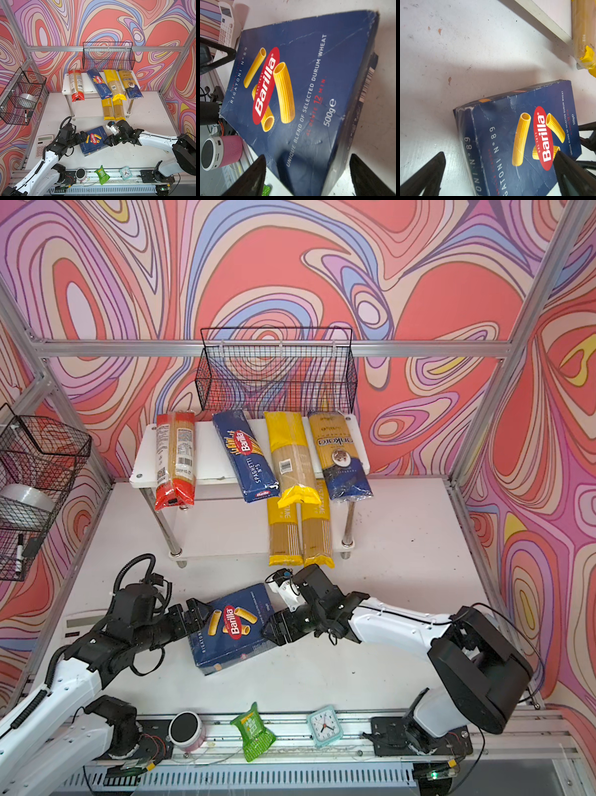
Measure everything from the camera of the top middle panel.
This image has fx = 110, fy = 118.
**Compare the depth of pixel (368,165) and the box seen at (299,85); which is closer to the camera?**
the box seen at (299,85)

**How far off is pixel (302,46) from whoever took this picture? No need to be exact.**
~4 inches

**Please report the distance between the lens and pixel (363,188). No need to be exact.**
~3 inches

**How far are the box seen at (299,85) and pixel (374,140) from each other? No need to be exact.**
~4 inches

**In this picture, how far from the camera is pixel (272,31)? No need to be exact.**
~5 inches

